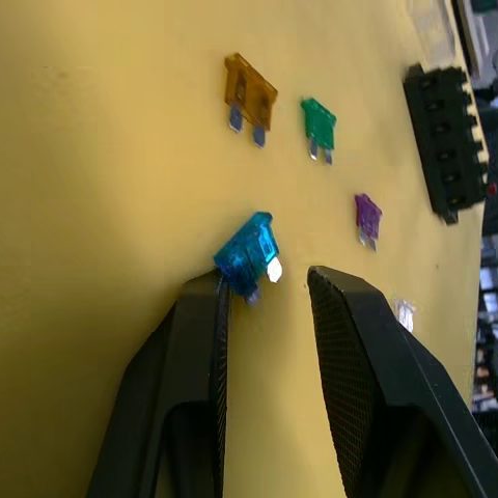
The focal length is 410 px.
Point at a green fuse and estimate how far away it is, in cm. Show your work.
Position in the image: (319, 119)
Endpoints: (316, 101), (326, 160)
Span in the image = √((326 - 316)² + (160 - 101)²) = 60 px
Actual span ≈ 2.1 cm
Depth = focal length × actual span / span in the image = 410 × 2.1 / 60 = 14.3 cm
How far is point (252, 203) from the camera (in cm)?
11.2
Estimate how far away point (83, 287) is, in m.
0.07
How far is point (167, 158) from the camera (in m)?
0.09
